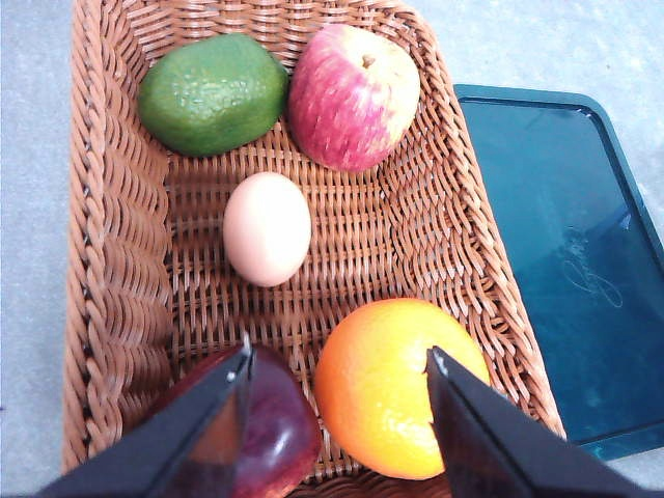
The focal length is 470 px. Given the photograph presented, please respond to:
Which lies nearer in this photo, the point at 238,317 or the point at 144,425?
the point at 144,425

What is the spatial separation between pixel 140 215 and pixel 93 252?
44 mm

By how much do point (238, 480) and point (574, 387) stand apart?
22.4 centimetres

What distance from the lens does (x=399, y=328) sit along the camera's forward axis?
20.3 centimetres

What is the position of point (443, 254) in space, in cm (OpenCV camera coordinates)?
(5.4, 0.4, 26.0)

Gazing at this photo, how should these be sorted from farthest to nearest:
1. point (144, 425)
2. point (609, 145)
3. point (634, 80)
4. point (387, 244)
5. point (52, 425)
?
point (634, 80) > point (609, 145) > point (387, 244) > point (52, 425) > point (144, 425)

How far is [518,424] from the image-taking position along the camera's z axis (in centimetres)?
8.7

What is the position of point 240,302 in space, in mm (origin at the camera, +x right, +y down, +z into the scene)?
(-55, 29, 248)

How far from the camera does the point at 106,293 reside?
0.18 meters

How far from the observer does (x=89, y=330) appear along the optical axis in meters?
0.17

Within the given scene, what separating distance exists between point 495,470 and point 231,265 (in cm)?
17.4

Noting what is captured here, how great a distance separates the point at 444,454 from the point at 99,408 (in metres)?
0.12

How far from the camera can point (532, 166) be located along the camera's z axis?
1.186 ft

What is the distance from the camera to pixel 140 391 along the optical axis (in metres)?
0.19

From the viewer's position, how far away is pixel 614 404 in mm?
300

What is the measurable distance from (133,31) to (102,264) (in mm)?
143

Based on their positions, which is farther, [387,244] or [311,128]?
[387,244]

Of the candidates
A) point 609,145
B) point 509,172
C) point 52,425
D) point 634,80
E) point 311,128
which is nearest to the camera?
point 52,425

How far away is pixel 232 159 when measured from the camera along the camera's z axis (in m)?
0.28

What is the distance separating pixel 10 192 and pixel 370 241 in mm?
194

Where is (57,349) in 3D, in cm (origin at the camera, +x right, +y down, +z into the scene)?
(-13.5, 4.7, 22.3)

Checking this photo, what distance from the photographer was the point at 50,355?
0.22 m

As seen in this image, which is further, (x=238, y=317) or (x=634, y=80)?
(x=634, y=80)
